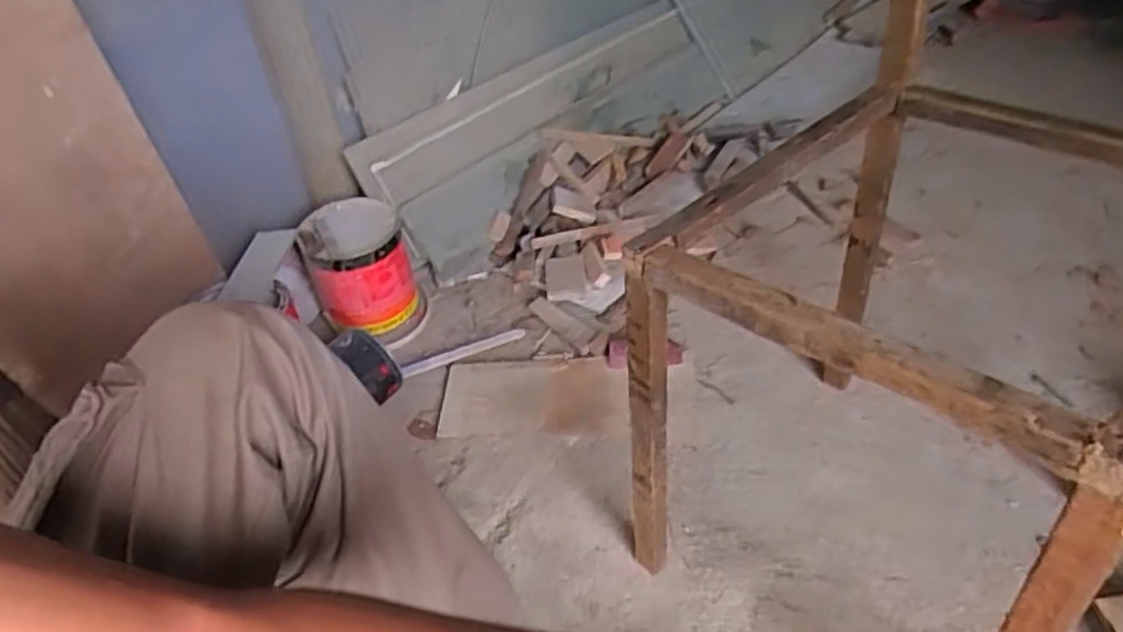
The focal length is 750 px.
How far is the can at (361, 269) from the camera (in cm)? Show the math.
Edge pixels: (337, 200), (385, 340)
True size ≈ 22.7 cm
Apparent size = √((385 − 337)² + (340 − 200)²) = 148 px
Depth = focal length × true size ÷ apparent size = 750 × 22.7 ÷ 148 = 115.0 cm
